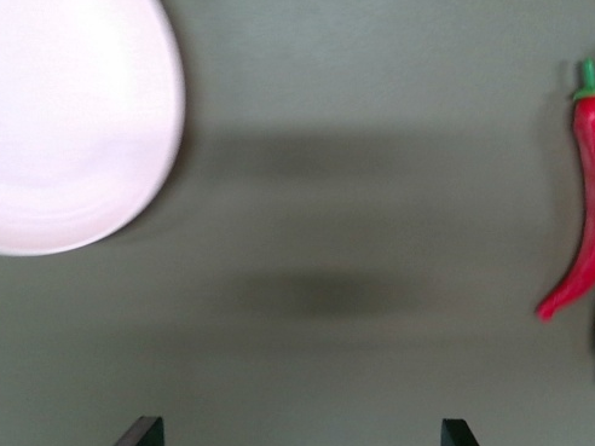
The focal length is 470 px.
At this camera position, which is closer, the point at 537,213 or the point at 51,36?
the point at 51,36

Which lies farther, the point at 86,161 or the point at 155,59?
the point at 86,161

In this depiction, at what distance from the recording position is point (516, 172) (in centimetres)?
30.0

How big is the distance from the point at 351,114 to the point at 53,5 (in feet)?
0.574

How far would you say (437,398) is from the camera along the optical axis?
0.348 meters

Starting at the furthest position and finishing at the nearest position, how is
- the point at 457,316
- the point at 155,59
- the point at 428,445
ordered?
the point at 428,445 → the point at 457,316 → the point at 155,59

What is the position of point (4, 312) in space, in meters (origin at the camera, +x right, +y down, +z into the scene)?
(-0.200, 0.062, 0.331)

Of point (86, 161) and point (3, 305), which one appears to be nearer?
point (86, 161)

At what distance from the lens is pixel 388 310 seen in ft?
1.079

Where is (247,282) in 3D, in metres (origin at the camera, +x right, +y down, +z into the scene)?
(-0.034, 0.041, 0.325)

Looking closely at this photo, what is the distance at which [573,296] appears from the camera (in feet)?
1.033

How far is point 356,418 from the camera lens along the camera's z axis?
354 mm

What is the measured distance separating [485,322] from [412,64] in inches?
7.38

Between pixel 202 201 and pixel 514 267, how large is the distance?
219mm

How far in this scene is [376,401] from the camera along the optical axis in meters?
0.349

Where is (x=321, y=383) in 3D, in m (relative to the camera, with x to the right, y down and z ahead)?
(0.018, 0.121, 0.345)

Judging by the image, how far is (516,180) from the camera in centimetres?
30.2

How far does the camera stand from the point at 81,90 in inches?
11.18

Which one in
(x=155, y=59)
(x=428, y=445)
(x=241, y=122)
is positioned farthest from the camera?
(x=428, y=445)

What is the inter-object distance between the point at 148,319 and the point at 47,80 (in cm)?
16.1

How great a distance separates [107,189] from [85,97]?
0.054 m

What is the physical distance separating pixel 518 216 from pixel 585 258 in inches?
2.14

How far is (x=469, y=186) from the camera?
0.304 meters
